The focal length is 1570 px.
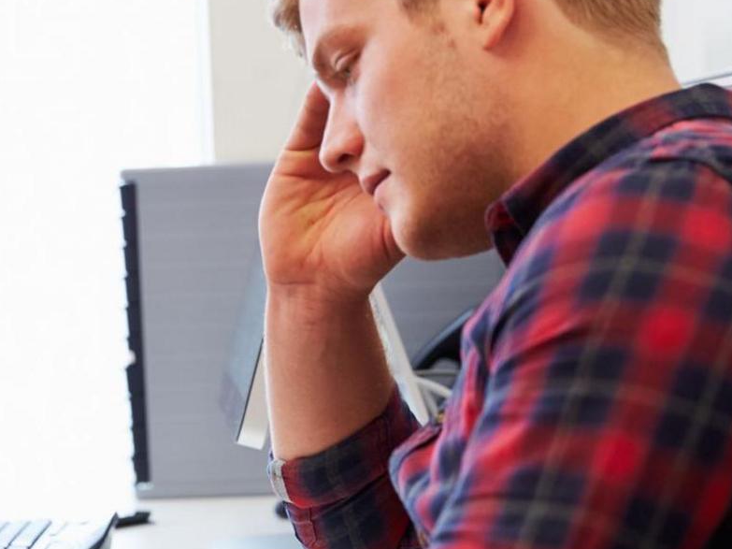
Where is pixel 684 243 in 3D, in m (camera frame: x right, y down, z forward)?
(0.14, -0.01, 0.71)

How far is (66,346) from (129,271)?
87cm

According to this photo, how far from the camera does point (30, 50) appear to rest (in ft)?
9.51

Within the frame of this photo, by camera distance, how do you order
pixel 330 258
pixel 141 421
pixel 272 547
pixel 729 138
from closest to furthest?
pixel 729 138, pixel 330 258, pixel 272 547, pixel 141 421

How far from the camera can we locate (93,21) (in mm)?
2905

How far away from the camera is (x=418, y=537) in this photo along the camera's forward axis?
1.18m

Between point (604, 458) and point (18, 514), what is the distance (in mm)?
2045

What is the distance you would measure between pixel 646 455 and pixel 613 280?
3.1 inches

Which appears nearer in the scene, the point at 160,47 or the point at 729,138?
the point at 729,138

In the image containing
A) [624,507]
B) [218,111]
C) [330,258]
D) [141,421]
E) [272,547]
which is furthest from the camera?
[218,111]

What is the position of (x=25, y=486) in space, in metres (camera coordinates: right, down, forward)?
(-0.65, 0.40, 2.93)

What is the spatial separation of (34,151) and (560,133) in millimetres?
2128

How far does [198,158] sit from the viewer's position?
2.93 metres

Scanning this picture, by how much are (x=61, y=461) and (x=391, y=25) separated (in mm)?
2157

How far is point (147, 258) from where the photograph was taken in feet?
6.89

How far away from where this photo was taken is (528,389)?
697 millimetres

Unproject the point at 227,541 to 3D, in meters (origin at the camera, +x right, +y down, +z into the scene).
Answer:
(-0.15, 0.29, 1.70)

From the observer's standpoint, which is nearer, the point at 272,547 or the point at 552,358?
the point at 552,358

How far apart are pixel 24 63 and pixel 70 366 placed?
58cm

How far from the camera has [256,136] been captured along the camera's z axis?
271 cm

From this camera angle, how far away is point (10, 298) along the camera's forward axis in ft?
9.53

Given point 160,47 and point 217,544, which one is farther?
point 160,47

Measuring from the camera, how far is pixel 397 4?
0.93m
